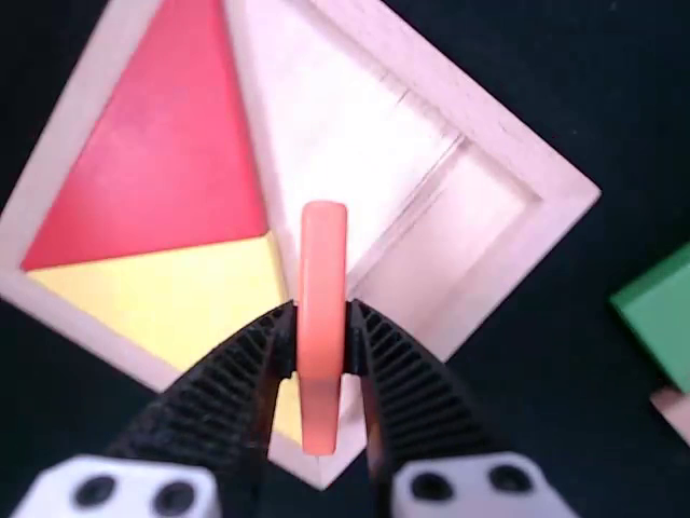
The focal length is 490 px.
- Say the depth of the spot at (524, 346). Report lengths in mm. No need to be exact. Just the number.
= 150
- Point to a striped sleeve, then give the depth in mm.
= not found
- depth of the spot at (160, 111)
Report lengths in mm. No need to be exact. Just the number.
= 123
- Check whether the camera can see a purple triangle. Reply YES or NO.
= NO
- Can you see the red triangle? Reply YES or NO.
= YES
